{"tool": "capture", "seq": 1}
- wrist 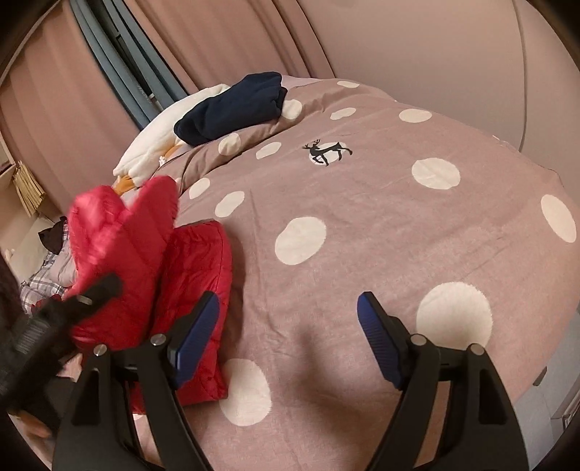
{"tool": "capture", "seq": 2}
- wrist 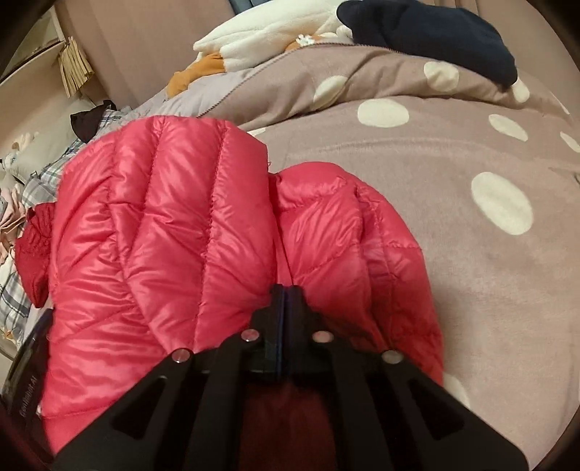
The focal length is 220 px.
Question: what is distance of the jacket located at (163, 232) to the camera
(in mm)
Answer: 98

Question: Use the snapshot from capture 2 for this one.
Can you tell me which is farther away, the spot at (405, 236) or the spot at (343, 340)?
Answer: spot at (405, 236)

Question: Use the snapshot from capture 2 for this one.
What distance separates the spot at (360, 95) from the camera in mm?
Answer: 251

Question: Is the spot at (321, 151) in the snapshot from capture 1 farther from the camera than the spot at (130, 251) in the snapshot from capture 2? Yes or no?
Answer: yes

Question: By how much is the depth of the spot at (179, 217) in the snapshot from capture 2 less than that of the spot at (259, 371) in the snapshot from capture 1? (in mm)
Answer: 70

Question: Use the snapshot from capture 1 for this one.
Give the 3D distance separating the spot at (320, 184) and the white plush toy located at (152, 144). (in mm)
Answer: 661

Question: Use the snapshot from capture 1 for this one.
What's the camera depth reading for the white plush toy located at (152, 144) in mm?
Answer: 626

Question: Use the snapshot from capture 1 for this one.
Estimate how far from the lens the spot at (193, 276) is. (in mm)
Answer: 229

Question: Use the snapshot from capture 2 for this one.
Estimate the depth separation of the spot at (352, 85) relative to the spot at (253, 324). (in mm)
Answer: 157

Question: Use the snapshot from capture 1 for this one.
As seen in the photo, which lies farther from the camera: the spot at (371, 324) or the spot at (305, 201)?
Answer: spot at (305, 201)

